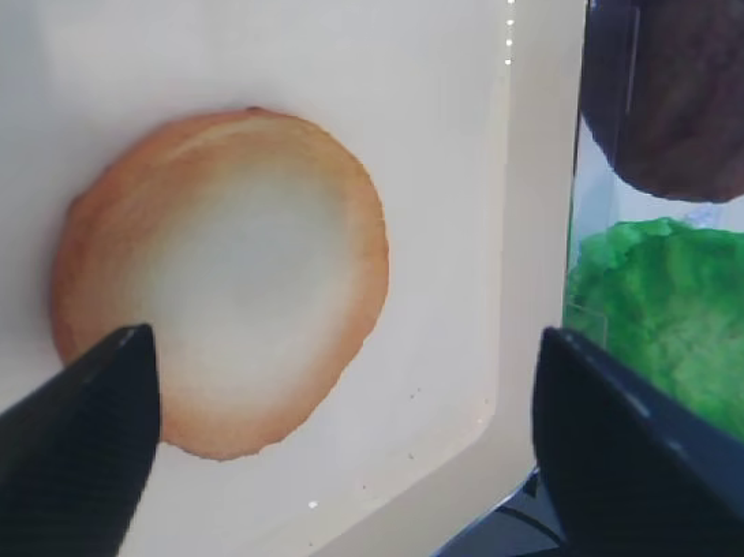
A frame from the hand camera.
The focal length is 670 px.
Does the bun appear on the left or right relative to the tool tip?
Left.
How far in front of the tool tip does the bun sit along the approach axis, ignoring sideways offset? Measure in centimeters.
About 5.4 centimeters.
